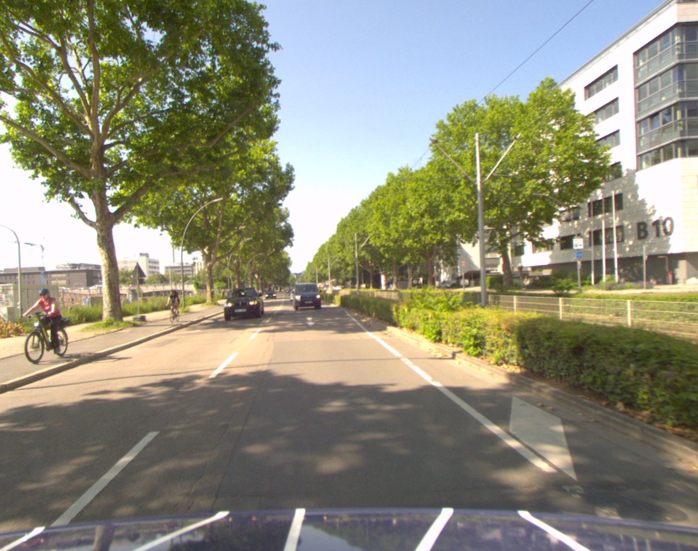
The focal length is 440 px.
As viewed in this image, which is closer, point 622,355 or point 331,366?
point 622,355

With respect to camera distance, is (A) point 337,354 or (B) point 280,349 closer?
(A) point 337,354

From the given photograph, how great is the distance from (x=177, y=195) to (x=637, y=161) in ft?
149

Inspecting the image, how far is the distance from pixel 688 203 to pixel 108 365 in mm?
47179

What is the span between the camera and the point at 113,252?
1836 cm

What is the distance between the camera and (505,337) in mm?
7722

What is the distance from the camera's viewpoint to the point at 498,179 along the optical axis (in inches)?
1560

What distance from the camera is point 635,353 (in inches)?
206

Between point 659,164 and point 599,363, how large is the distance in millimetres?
46733

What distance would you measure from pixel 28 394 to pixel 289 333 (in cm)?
909

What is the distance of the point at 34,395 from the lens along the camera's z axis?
7232 millimetres

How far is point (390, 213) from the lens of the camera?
231 feet

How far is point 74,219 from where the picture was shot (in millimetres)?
18715

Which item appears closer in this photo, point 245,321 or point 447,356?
point 447,356

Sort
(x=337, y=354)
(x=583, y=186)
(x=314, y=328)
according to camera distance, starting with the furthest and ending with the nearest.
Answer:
(x=583, y=186), (x=314, y=328), (x=337, y=354)

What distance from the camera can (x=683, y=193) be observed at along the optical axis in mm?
41200

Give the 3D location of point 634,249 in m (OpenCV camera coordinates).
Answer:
(27.65, -2.48, 46.72)

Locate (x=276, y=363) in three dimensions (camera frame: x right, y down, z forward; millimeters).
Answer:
(-1654, 1940, 9347)

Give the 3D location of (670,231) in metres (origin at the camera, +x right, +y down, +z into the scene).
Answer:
(28.02, -3.78, 42.40)

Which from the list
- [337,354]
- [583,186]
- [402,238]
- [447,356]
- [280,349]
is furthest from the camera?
[402,238]

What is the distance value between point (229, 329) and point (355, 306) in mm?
9643

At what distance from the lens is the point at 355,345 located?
40.0 feet

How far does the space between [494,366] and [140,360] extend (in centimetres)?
849
